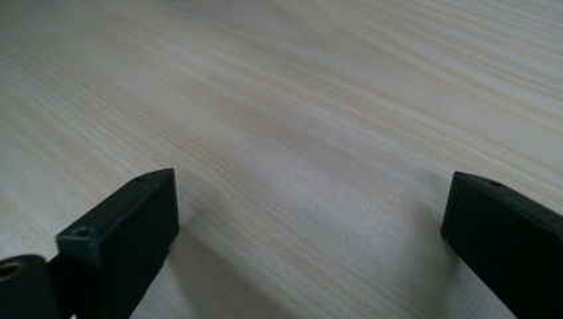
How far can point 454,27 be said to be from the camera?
0.147 m

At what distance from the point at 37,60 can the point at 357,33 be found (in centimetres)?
15.5

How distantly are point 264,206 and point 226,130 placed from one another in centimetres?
3.6

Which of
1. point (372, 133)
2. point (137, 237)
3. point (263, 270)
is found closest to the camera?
point (137, 237)

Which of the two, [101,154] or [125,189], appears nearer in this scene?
[125,189]

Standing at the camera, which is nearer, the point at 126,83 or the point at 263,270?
the point at 263,270

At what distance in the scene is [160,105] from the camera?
124 millimetres

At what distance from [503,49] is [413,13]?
4.7cm

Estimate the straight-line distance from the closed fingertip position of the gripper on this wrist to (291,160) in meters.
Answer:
0.008

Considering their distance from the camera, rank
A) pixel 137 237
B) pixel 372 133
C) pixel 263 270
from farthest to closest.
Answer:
pixel 372 133 > pixel 263 270 > pixel 137 237

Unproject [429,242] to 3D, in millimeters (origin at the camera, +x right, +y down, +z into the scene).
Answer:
(51, 29, 99)

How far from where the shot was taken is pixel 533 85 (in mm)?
130

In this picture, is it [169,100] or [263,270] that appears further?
[169,100]

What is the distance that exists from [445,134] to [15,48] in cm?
20.2

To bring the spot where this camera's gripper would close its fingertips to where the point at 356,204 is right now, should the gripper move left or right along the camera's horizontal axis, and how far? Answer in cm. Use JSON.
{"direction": "right", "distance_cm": 1.9}

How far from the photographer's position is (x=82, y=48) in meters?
0.139

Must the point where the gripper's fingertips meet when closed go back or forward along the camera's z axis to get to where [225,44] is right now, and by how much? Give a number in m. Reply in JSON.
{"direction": "forward", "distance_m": 0.028}

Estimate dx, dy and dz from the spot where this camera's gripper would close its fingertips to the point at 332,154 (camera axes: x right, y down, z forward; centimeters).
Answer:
(1.2, -0.8, 0.2)

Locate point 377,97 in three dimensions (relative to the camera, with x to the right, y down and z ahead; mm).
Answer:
(43, -27, 127)

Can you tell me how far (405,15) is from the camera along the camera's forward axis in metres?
0.151

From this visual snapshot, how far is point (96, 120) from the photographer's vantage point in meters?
0.120

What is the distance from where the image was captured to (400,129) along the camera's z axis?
0.120 meters

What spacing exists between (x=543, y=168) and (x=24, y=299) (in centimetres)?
15.9

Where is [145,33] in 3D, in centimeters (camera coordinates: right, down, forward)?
(-6.8, -6.3, 14.3)

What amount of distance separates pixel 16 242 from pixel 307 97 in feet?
0.391

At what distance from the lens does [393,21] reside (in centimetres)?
14.9

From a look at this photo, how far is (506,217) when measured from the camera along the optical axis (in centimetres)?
6.5
